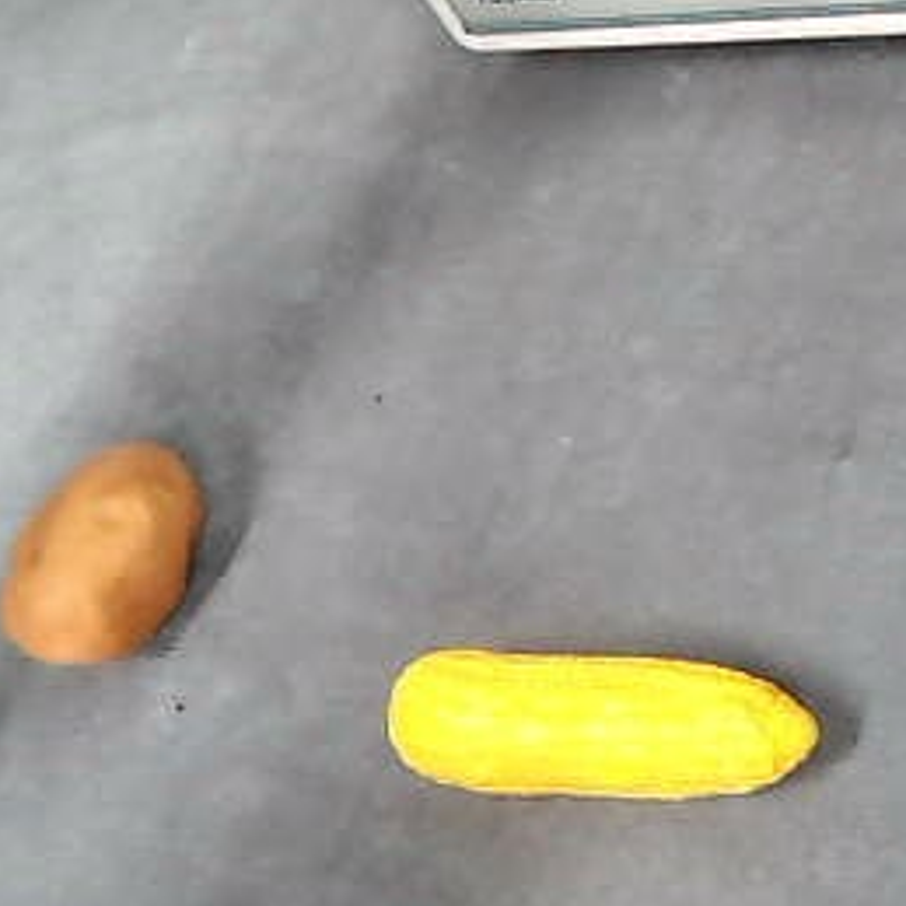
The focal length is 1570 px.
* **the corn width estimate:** 4.0cm
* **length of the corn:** 13.0cm
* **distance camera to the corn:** 46.4cm
